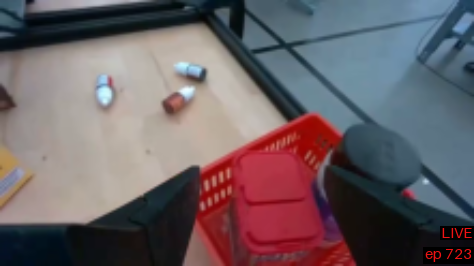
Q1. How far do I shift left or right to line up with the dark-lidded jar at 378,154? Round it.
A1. right 3 in

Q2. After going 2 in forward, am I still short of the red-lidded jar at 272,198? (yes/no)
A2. no

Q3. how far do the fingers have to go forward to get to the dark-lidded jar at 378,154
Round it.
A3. ~1 in

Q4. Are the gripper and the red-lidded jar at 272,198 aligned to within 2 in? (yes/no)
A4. yes

